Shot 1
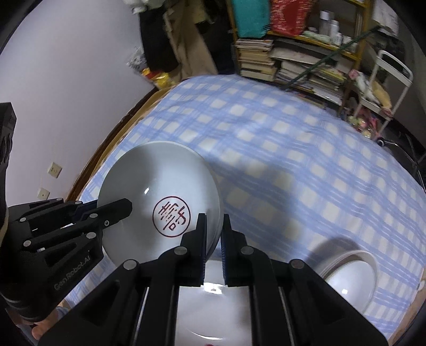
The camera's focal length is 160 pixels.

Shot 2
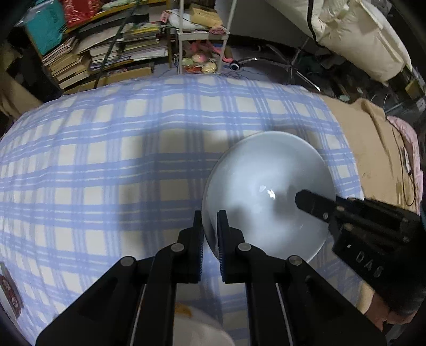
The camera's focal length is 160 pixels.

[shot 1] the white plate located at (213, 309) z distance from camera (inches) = 7.3
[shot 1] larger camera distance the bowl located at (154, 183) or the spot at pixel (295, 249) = spot at pixel (295, 249)
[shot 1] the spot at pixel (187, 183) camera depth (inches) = 6.0
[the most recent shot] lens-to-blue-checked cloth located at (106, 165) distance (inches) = 6.5
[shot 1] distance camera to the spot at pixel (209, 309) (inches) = 7.3
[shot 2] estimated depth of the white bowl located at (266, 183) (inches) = 5.9
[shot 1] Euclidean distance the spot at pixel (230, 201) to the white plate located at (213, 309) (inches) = 6.9
